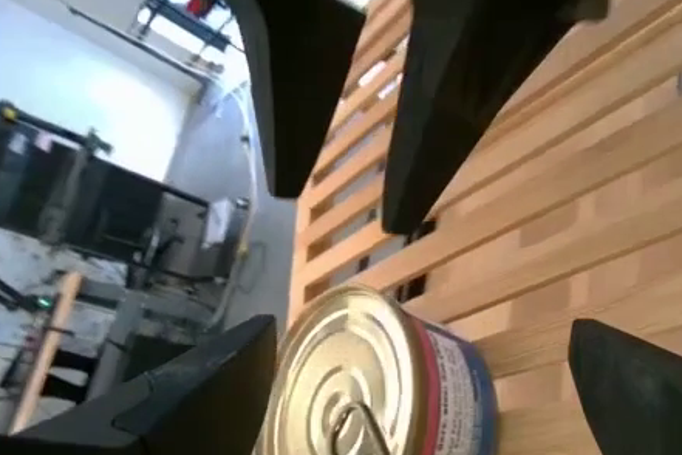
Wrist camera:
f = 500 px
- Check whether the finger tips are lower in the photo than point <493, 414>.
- no
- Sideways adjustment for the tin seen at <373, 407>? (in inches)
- 0.4 inches left
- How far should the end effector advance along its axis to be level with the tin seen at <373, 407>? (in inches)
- 0.8 inches
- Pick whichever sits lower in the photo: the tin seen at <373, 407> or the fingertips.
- the tin seen at <373, 407>
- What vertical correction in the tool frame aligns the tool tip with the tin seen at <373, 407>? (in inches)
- 1.2 inches down
